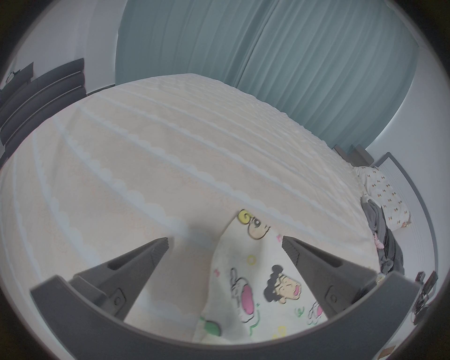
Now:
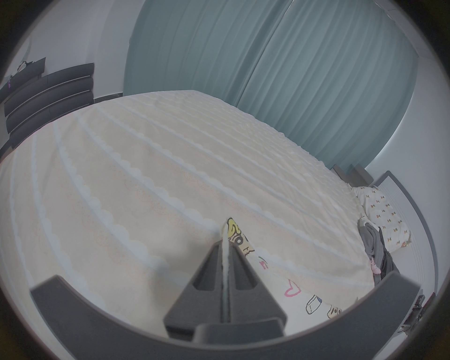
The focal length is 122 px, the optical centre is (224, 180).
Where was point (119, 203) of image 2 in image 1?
[147, 181]
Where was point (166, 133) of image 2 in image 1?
[178, 114]
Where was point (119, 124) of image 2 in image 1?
[127, 108]
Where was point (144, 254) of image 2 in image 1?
[185, 229]
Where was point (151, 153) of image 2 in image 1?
[169, 132]
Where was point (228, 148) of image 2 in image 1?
[240, 127]
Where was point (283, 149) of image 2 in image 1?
[288, 128]
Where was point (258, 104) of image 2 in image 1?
[258, 85]
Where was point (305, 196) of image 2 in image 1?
[314, 171]
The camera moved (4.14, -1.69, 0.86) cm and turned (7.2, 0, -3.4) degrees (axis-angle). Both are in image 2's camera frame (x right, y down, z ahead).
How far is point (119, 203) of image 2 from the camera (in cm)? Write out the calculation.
Match in image 1: (147, 181)
Lens distortion: too large to triangulate
Estimated depth ~ 12.7 cm
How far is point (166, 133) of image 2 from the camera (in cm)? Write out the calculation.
Match in image 1: (178, 114)
Lens distortion: too large to triangulate
Estimated depth ~ 27.1 cm
